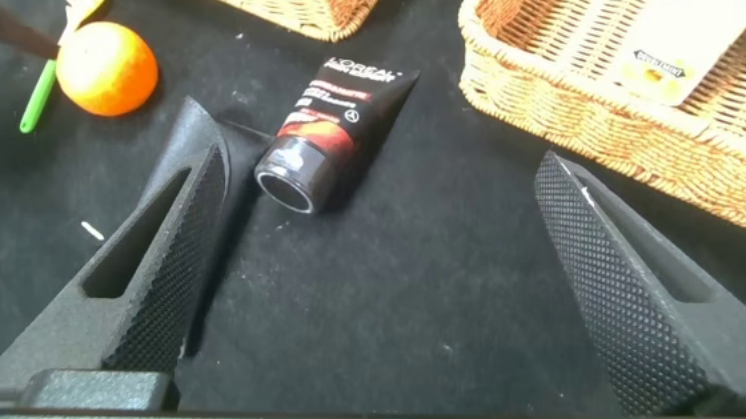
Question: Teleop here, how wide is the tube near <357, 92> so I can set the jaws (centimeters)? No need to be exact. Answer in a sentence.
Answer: The estimated width of the tube near <357, 92> is 5 centimeters.

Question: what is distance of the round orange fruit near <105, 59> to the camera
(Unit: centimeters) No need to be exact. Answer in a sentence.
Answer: In camera coordinates, the round orange fruit near <105, 59> has a depth of 33 centimeters.

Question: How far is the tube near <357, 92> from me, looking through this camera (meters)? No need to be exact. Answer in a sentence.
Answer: The tube near <357, 92> sits 0.30 meters from the camera.

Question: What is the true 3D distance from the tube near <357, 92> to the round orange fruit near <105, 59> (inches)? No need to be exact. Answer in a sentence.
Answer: The tube near <357, 92> and the round orange fruit near <105, 59> sit about 8 inches from each other.

